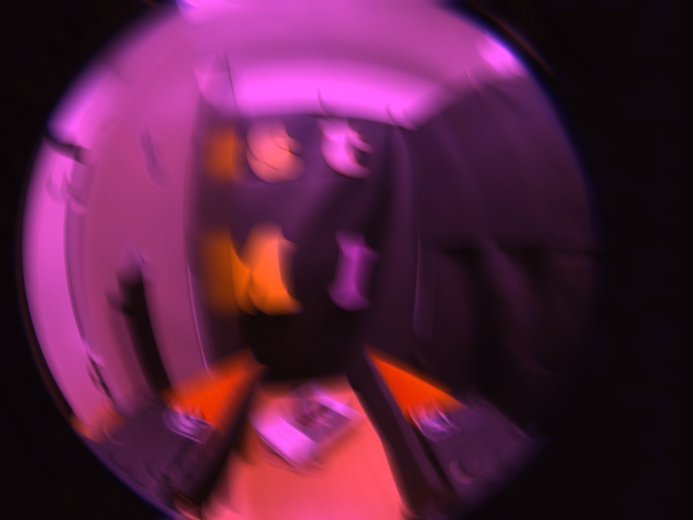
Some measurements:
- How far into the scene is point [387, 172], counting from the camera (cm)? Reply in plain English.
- I'd say 100.5cm.
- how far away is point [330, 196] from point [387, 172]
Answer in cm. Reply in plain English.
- Best guess: 34.1cm.
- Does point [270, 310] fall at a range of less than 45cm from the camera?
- no
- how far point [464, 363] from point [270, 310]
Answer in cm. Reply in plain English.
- approx 83.0cm
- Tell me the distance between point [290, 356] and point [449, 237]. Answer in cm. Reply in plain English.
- Looks like 86.1cm.
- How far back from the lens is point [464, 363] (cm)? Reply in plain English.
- Depth: 71.8cm.
